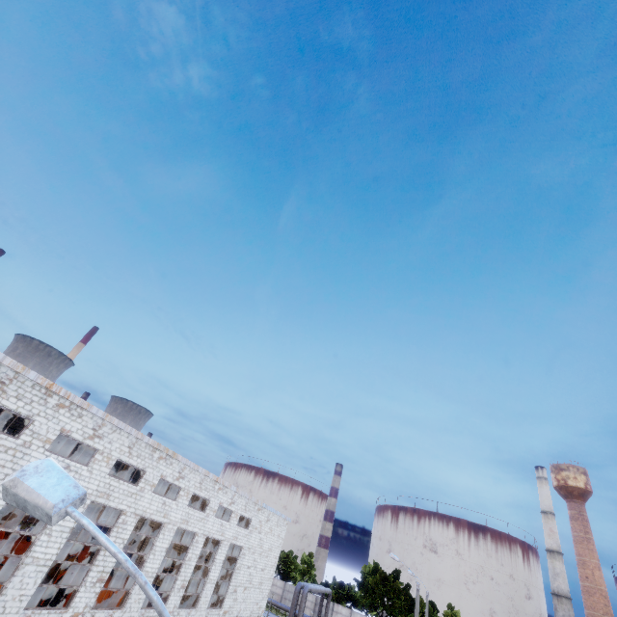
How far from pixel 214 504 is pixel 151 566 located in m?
6.82

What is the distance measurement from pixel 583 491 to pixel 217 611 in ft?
279

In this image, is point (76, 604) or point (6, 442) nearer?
point (6, 442)

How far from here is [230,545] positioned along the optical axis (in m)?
34.6

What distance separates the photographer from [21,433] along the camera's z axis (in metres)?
16.1

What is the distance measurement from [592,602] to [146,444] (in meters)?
92.3

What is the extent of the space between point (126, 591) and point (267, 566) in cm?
2087

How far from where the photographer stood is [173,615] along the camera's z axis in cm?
2494

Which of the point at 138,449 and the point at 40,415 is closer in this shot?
the point at 40,415

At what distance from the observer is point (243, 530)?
33469mm

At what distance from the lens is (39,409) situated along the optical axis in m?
16.7

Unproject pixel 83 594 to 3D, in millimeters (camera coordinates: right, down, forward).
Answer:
(-13716, 17416, 18797)

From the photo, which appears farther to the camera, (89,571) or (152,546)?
(152,546)

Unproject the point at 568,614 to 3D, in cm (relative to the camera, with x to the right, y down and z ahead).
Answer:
(6569, 7739, 7800)

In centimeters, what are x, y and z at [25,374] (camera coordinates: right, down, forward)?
(-1462, 341, 1595)

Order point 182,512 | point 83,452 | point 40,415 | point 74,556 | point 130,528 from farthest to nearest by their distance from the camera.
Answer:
point 83,452 → point 74,556 → point 182,512 → point 130,528 → point 40,415

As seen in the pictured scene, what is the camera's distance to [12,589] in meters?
15.7

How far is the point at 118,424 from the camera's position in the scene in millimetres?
20438

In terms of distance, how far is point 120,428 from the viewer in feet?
68.1

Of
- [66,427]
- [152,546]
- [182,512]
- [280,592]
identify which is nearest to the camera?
[66,427]

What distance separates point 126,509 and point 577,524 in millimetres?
94099

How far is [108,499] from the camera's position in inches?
794

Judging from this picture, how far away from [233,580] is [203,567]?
4284 millimetres
